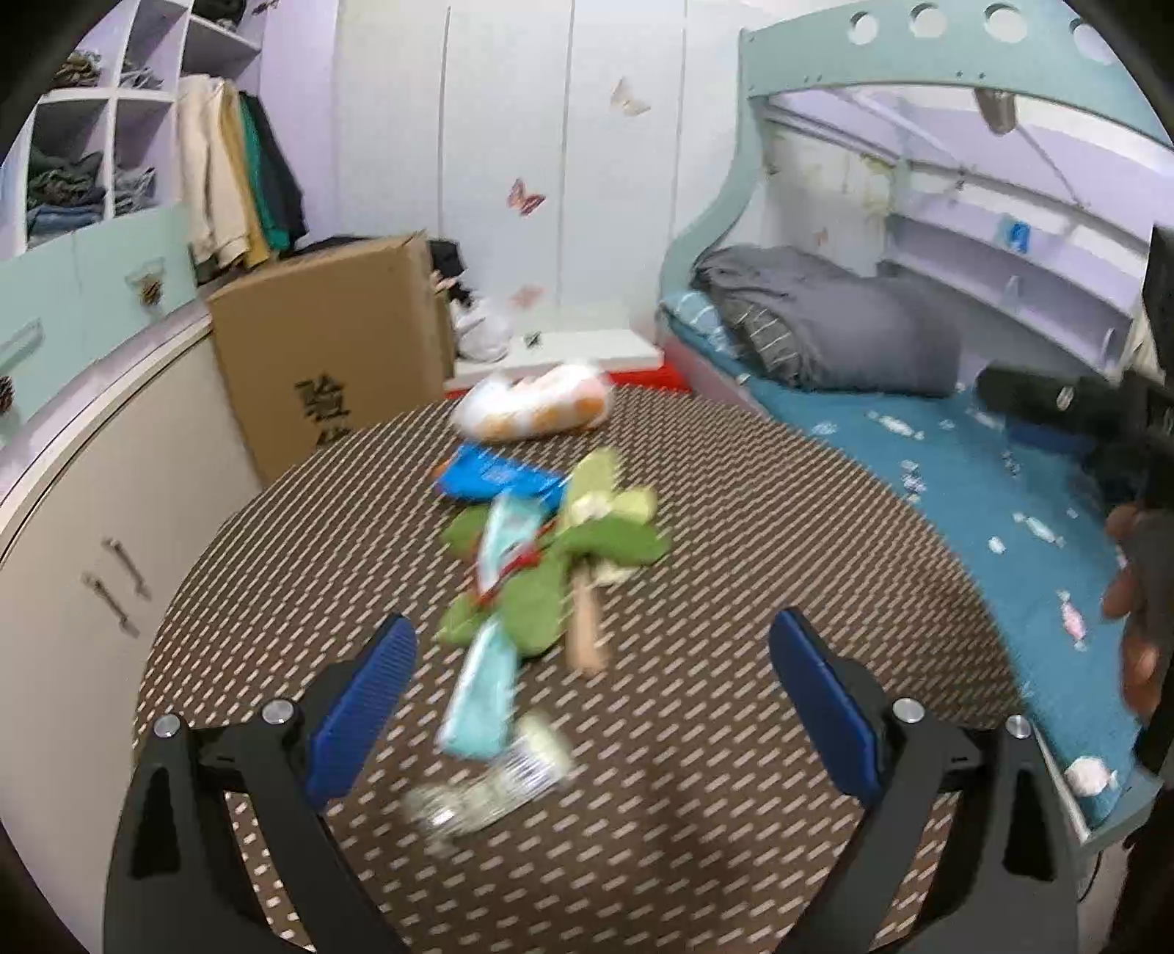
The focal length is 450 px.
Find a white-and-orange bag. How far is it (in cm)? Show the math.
Pixel: (533, 408)
Edge pixels: (451, 415), (613, 393)
Size in the image = √((613 − 451)² + (415 − 393)²) = 163 px
Actual size ≈ 13.4 cm
Depth = focal length × actual size ÷ size in the image = 450 × 13.4 ÷ 163 = 37.0 cm
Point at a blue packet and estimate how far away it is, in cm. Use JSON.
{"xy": [492, 478], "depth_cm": 29.8}
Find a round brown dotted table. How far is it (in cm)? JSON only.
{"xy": [734, 734], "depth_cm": 17.4}
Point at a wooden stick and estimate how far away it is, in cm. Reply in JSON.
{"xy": [584, 632], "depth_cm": 21.5}
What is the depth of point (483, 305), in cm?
126.0
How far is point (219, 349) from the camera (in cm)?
63.5
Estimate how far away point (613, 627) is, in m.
0.224
